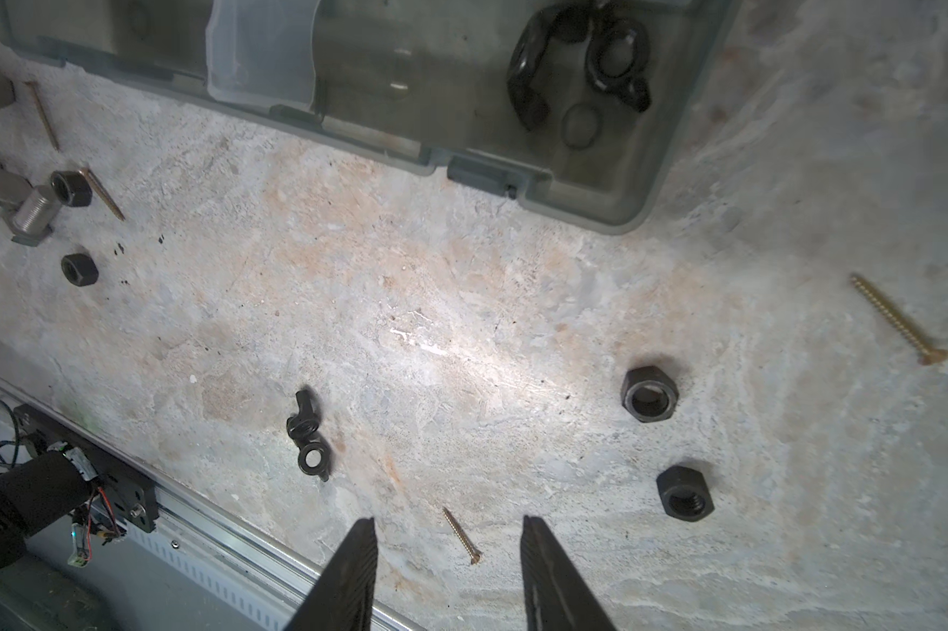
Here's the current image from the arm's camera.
To line up with the thin brass screw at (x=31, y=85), the gripper should sidestep left.
To reach the small black nut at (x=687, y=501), the thin brass screw would have to move horizontally in the image, toward the right.
The vertical direction in the picture that takes the thin brass screw to the small black nut is down.
